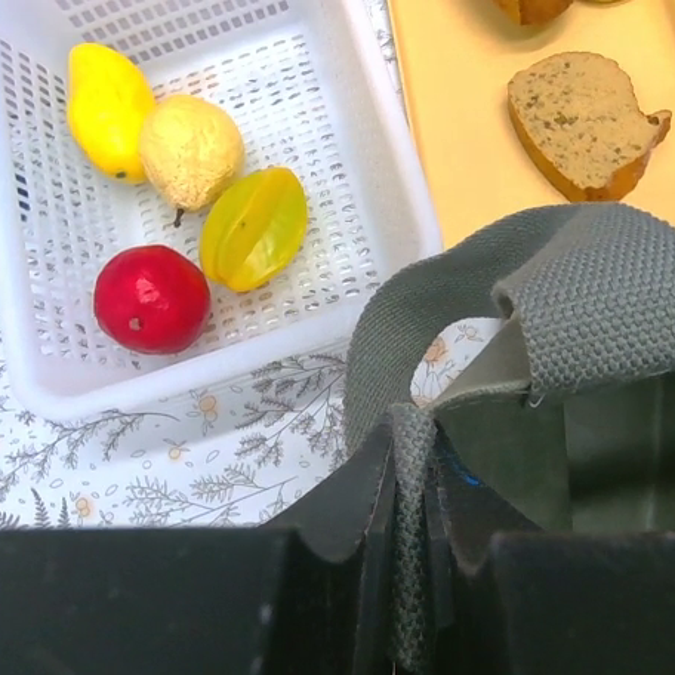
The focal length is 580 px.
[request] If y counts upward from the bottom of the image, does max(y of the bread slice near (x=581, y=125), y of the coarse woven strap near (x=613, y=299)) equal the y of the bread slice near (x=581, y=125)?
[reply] yes
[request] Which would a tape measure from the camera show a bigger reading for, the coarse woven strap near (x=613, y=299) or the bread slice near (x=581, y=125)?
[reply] the bread slice
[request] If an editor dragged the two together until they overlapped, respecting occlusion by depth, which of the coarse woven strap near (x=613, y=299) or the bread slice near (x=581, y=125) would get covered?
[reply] the bread slice
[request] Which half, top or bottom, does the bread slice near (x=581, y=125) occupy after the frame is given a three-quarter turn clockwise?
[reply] top
